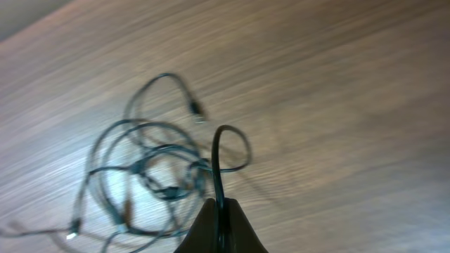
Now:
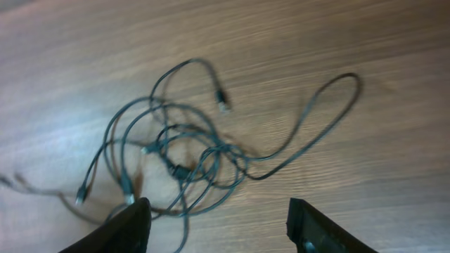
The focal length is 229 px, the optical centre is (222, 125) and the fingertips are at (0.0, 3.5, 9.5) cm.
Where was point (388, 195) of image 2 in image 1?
[381, 183]
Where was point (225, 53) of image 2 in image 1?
[192, 62]
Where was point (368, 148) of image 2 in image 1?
[351, 138]
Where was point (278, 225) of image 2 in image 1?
[273, 231]
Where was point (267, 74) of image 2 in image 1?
[238, 76]
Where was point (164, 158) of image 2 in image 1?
[147, 180]
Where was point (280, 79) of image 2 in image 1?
[252, 79]
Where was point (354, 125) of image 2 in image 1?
[333, 116]
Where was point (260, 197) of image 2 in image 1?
[250, 204]
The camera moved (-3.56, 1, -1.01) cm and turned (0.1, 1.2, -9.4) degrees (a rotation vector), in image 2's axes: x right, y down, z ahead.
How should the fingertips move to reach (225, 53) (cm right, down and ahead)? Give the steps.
Same point in image 1: (192, 62)
Lens distortion: small
With the camera's turn undone = (192, 62) rotated by (-0.1, -1.2, 9.4) degrees = (198, 58)
Shift in x = 198 − 225 = -27 px
Pixels from centre = 198 − 222 = -24 px
Depth = (focal length × move right − pixels from centre × move ahead) ÷ shift = (229 × (-3.56) − (-24) × (-1.01)) ÷ (-27) = (-815.24 − 24.24) ÷ (-27) = -839.48 ÷ (-27) = 31.1 cm
Right of the camera ≈ 0.3 cm
Down from the camera ≈ -9.9 cm
Offset = (right, down, depth) − fingertips = (0.3, -9.9, 31.1) − (0.0, 3.5, 9.5) = (0.3, -13.4, 21.6) cm
If I closed now, would that point be between the fingertips? no
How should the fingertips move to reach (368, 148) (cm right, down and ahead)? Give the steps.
Same point in image 1: (351, 138)
Lens distortion: small
With the camera's turn undone = (351, 138) rotated by (-0.1, -1.2, 9.4) degrees = (341, 159)
Shift in x = 341 − 368 = -27 px
Pixels from centre = 341 − 222 = 119 px
Depth = (focal length × move right − pixels from centre × move ahead) ÷ shift = (229 × (-3.56) − 119 × (-1.01)) ÷ (-27) = (-815.24 − (-120.19)) ÷ (-27) = -695.05 ÷ (-27) = 25.7 cm
Right of the camera = (x − centre x) × depth ÷ focal length = (368 − 222) × 25.7 ÷ 229 = 16.4 cm
Down from the camera = (y − centre y) × depth ÷ focal length = (148 − 125) × 25.7 ÷ 229 = 2.6 cm
Offset = (right, down, depth) − fingertips = (16.4, 2.6, 25.7) − (0.0, 3.5, 9.5) = (16.4, -0.9, 16.2) cm
If I closed now, would that point be between the fingertips? no
